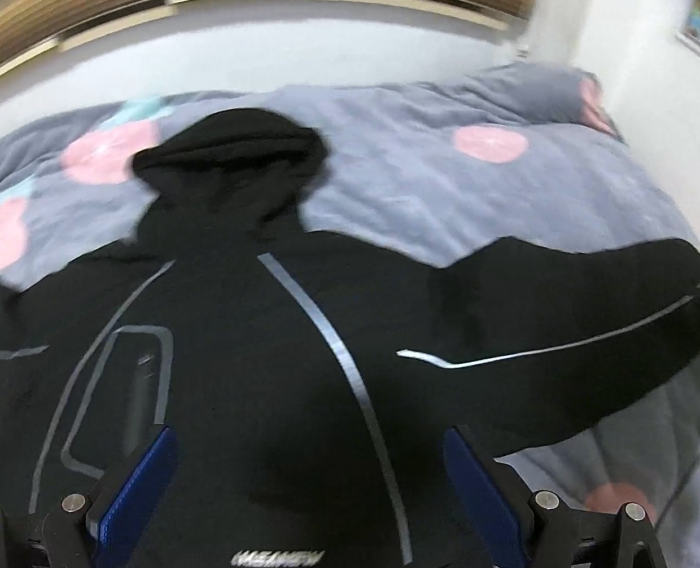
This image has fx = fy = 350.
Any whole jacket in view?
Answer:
Yes.
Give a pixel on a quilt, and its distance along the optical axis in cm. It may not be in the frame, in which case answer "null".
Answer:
column 433, row 171, 52 centimetres
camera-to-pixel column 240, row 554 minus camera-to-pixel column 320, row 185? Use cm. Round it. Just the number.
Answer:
-29
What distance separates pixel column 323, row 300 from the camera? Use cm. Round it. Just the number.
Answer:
36
